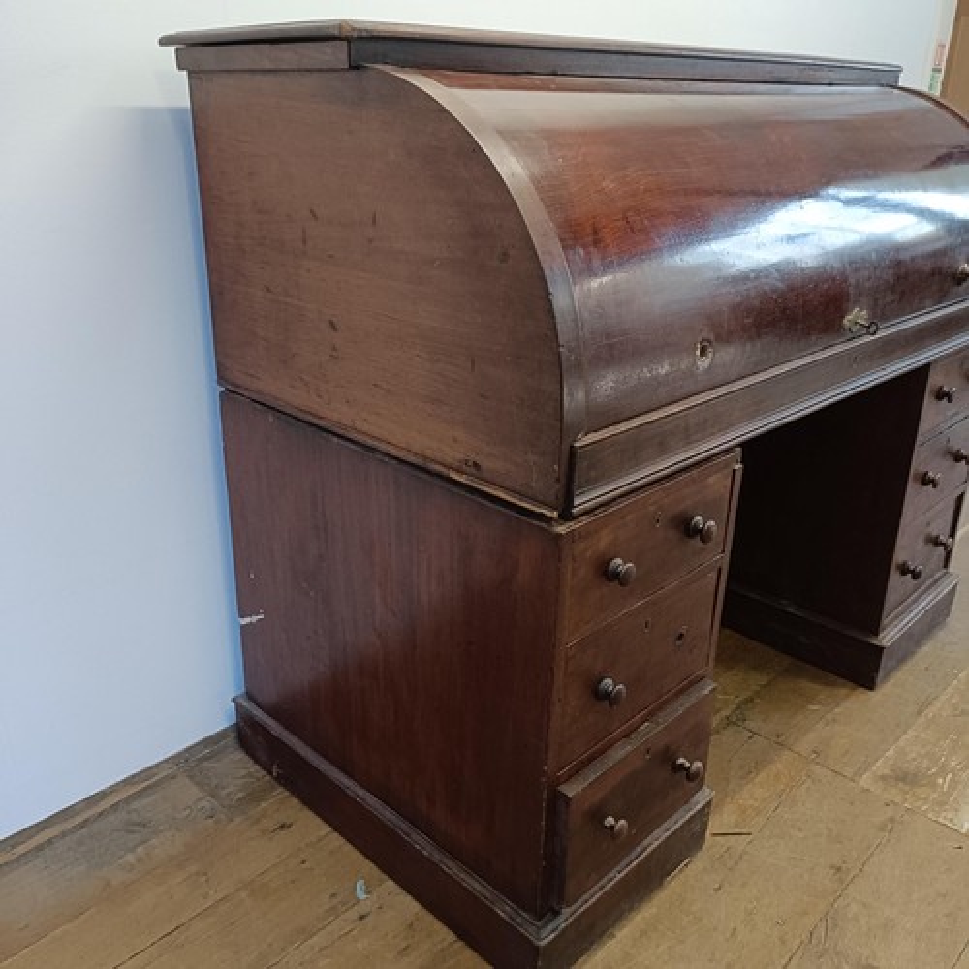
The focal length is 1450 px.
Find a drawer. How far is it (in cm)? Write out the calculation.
Pixel: (630, 791)
Edge pixels: (559, 900), (712, 685)
Span in the image = √((712 - 559)² + (900 - 685)²) = 264 px
Actual span ≈ 34.3 cm
Depth = focal length × actual span / span in the image = 1450 × 34.3 / 264 = 188.4 cm
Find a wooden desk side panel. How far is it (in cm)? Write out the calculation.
Pixel: (398, 634)
Edge pixels: (231, 394), (537, 913)
Span in the image = √((537 - 231)² + (913 - 394)²) = 602 px
Actual span ≈ 78.7 cm
Depth = focal length × actual span / span in the image = 1450 × 78.7 / 602 = 189.6 cm
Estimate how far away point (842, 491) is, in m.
2.445
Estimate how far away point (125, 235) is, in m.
1.947
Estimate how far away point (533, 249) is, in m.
1.519
